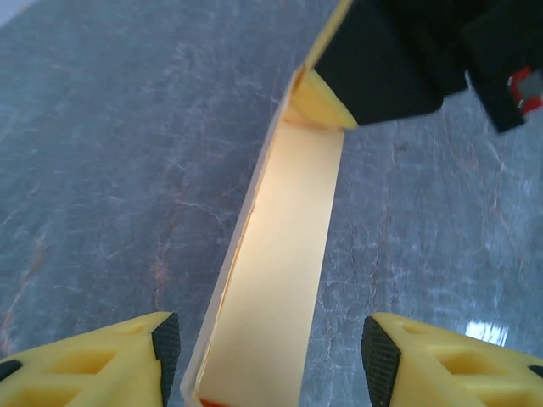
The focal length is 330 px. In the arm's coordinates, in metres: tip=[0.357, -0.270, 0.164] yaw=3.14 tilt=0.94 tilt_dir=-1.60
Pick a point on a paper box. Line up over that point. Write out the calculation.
Paper box: at (281, 281)
Spot straight below the gripper: (270, 342)
Error right in the picture ≈ 0.005 m
Error up in the picture ≈ 0.025 m
Picture right, in the arm's axes = (cos(yaw), sin(yaw)) = (cos(3.14), sin(3.14)) = (-1.000, 0.002)
Picture up, in the arm's axes = (-sin(yaw), cos(yaw)) = (-0.002, -1.000)
Move = error right · picture right + error up · picture up = 0.005 · (-1.000, 0.002) + 0.025 · (-0.002, -1.000) = (-0.005, -0.025) m
Goal = tip + move = (0.357, -0.270) + (-0.005, -0.025) = (0.352, -0.295) m
Length of the move = √((-0.005)² + (-0.025)²) = 0.025 m
Lined up before the move (within 0.02 m)? 0.025 ≥ 0.02, so no
